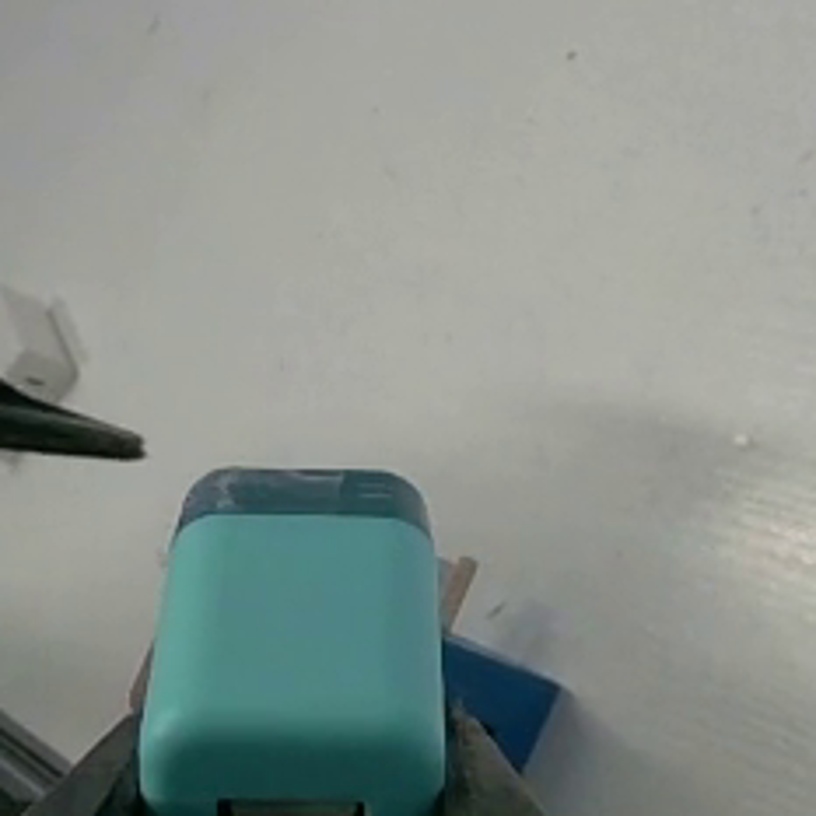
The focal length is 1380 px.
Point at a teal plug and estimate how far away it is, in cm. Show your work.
Location: (295, 705)
Edges: (141, 752), (443, 752)
Span in pixels = 443 - 141 = 302 px
Physical span ≈ 2.5 cm
Distance from the camera = focal length * physical span / span in pixels = 1380 * 2.5 / 302 = 11.4 cm
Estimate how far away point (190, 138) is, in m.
0.585
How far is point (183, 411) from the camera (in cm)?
53.0
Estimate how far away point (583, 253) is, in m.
0.403
